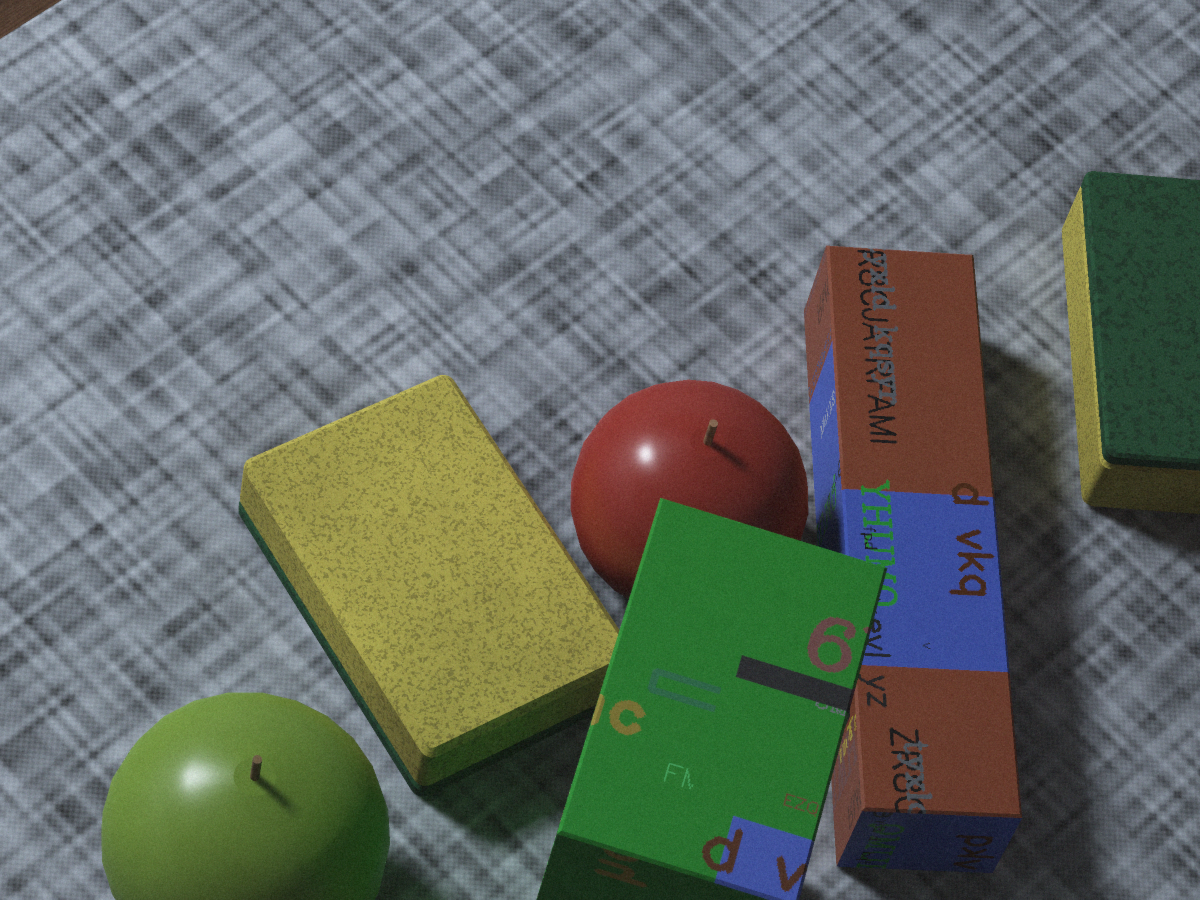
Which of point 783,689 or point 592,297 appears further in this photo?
point 592,297

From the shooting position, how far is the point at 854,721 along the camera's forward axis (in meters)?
1.097

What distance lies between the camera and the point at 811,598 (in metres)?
0.960

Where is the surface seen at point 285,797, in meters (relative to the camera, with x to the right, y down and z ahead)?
(-0.082, 0.091, 1.020)

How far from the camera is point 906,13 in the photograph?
1.277 meters

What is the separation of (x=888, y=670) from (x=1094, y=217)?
18.2 centimetres

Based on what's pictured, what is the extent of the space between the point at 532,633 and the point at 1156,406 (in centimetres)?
20.8

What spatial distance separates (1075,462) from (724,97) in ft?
0.546

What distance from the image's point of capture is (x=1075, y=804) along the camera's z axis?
1.134 meters

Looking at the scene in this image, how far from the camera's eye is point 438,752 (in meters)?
1.083

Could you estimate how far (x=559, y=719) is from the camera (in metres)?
1.112

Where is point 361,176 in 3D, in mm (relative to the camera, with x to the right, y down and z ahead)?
(-74, -85, 1212)

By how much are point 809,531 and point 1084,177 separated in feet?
0.483

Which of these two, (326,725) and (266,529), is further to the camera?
(266,529)

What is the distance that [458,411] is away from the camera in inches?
44.88

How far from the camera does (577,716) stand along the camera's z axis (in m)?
1.119

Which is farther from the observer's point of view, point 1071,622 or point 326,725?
point 1071,622
